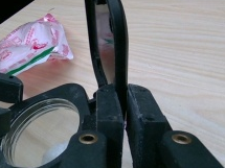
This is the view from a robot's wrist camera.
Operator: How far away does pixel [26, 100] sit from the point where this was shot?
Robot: around 17.5cm
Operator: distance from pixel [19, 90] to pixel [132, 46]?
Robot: around 19.7cm
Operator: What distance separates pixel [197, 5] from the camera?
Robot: around 36.4cm
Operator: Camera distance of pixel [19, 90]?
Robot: around 17.3cm
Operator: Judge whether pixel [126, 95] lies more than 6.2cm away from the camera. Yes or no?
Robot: yes
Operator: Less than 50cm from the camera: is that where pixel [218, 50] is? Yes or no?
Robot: yes
